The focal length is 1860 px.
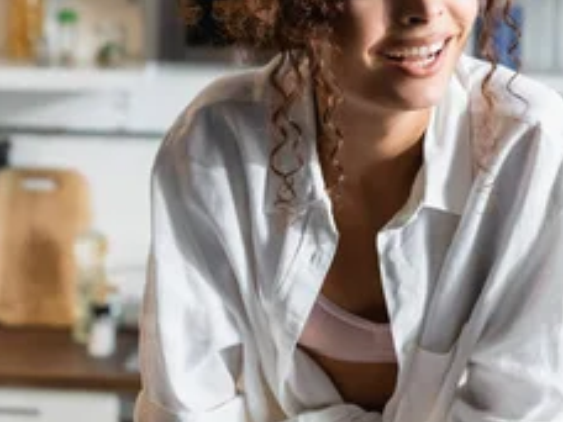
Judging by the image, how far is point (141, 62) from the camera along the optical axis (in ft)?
13.0

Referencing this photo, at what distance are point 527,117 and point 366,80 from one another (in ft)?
0.57

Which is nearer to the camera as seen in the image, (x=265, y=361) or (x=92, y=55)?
(x=265, y=361)

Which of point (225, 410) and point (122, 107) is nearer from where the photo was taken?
point (225, 410)

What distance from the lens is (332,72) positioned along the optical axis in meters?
1.79

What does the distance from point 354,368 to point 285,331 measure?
0.09m

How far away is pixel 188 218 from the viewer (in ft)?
5.99

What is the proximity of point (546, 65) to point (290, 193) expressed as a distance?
2235 millimetres

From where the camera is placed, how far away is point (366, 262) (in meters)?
1.87

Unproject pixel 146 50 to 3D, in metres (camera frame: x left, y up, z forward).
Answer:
(0.29, 0.34, 4.01)

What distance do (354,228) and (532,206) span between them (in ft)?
0.61

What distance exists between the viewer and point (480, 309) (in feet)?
5.94

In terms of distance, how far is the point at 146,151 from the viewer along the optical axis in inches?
162

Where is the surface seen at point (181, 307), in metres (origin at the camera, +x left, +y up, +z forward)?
(0.10, -0.09, 1.81)

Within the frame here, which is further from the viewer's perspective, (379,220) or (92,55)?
(92,55)

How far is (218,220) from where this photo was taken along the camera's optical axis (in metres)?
1.82

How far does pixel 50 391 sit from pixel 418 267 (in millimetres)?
1888

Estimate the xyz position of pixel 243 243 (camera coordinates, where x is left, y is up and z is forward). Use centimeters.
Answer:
(4, -3, 183)

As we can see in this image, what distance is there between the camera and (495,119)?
1.85 m

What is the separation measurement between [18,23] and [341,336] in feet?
7.27

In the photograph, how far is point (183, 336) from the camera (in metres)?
1.81
